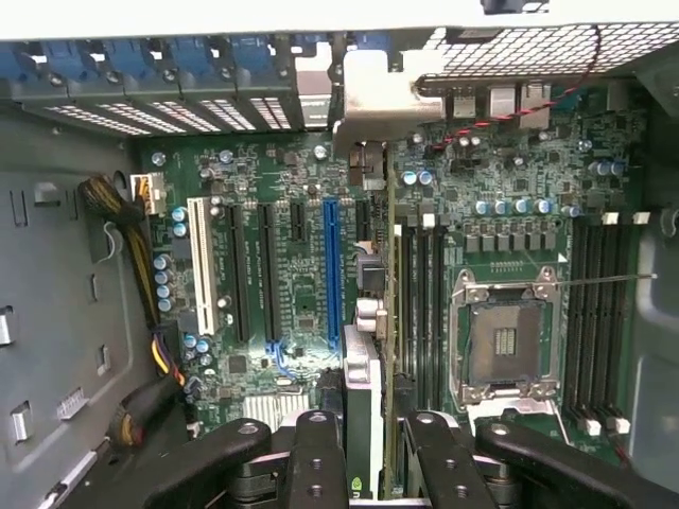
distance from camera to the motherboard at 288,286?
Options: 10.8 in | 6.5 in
10.8 in
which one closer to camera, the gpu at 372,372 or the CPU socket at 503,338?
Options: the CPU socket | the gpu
the gpu
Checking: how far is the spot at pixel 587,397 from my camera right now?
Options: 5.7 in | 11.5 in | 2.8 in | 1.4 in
11.5 in
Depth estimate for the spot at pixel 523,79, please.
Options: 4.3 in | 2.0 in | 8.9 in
8.9 in
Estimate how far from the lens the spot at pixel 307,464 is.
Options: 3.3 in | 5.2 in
3.3 in
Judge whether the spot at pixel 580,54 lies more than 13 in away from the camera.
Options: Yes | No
No
